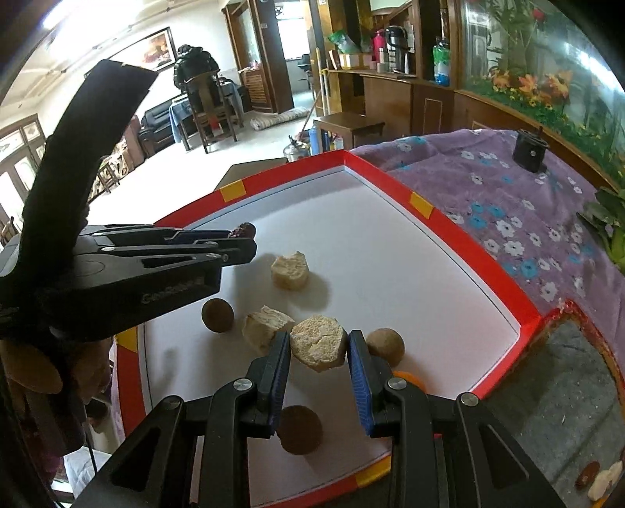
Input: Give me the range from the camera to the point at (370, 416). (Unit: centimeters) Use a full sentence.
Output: In camera coordinates, the point at (370, 416) has a depth of 6.6 cm.
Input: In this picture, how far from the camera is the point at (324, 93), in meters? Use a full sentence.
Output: The distance from the camera to the point at (324, 93) is 1.578 m.
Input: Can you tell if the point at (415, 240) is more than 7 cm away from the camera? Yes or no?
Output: Yes.
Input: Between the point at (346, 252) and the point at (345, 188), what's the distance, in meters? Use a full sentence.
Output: The real-world distance between the point at (346, 252) and the point at (345, 188) is approximately 0.092 m.
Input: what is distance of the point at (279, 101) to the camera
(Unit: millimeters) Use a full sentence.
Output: The point at (279, 101) has a depth from the camera of 2786 mm.
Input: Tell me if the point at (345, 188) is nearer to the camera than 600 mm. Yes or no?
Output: Yes.
